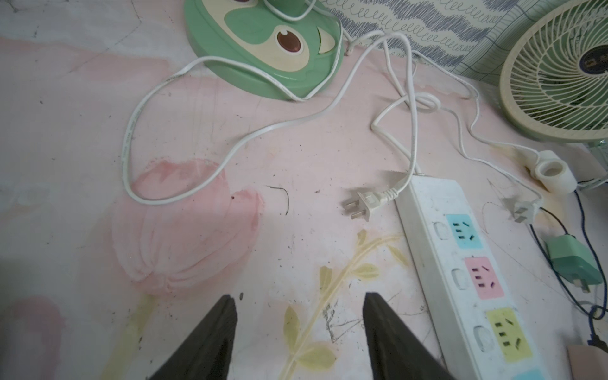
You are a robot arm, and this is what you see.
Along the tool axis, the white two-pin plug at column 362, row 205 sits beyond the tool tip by 12.0 cm.
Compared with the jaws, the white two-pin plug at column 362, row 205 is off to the right.
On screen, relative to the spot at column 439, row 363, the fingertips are higher.
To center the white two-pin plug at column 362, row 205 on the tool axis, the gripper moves 6.3 cm right and 2.6 cm down.
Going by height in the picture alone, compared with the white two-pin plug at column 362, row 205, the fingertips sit lower.
